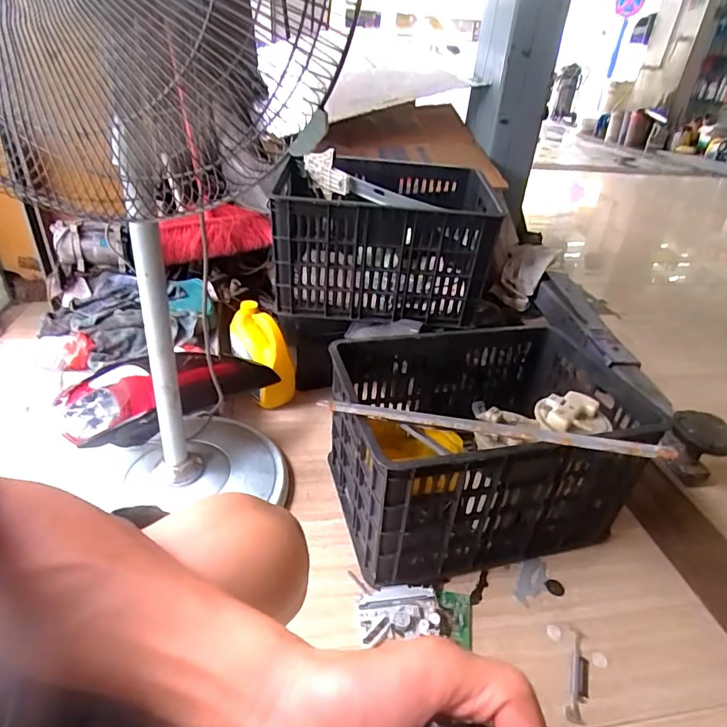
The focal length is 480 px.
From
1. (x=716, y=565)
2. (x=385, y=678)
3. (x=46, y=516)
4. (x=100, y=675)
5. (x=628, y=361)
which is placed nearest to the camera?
(x=385, y=678)

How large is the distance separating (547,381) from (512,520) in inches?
13.76

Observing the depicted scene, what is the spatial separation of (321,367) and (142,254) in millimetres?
699

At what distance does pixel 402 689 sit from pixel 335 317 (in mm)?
939

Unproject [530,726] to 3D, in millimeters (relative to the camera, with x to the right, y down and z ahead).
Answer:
(62, 136, 179)

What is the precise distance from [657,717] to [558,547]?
0.854 ft

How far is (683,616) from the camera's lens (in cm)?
76.8

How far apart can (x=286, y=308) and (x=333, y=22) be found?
2.330 ft

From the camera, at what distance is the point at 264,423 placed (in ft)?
3.613

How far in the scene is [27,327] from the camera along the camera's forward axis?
1.359 m

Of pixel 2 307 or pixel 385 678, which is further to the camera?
pixel 2 307

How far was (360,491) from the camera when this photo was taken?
2.544 feet

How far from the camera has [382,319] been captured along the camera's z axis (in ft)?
3.586

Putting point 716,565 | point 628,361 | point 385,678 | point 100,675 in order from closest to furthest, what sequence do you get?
point 385,678 → point 100,675 → point 716,565 → point 628,361

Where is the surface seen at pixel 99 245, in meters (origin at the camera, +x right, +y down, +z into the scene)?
(-0.627, -0.280, 1.138)

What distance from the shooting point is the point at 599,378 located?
0.863 metres

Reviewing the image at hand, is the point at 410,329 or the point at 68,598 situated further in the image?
the point at 410,329

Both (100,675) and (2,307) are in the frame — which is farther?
(2,307)

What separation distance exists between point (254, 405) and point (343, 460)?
1.112 feet

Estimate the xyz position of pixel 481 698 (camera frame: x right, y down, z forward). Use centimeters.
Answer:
(4.6, 13.0, 18.6)

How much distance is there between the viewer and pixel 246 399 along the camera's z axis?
1.137 m

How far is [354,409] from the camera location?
69.1cm

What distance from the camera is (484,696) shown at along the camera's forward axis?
186mm
